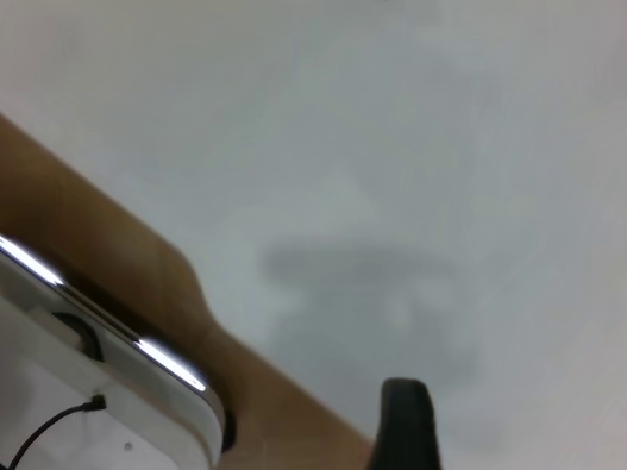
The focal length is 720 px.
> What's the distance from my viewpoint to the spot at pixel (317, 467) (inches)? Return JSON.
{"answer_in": 23}
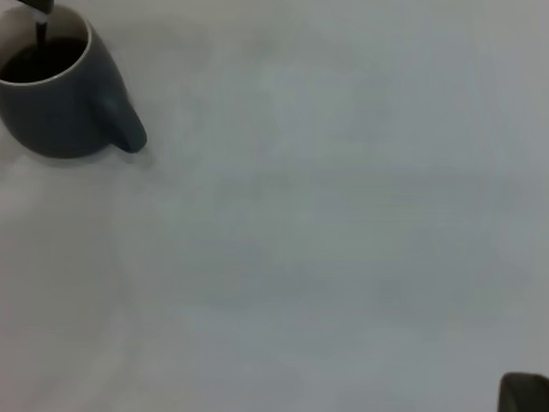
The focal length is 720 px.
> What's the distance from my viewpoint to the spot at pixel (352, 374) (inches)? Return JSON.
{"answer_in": 21}
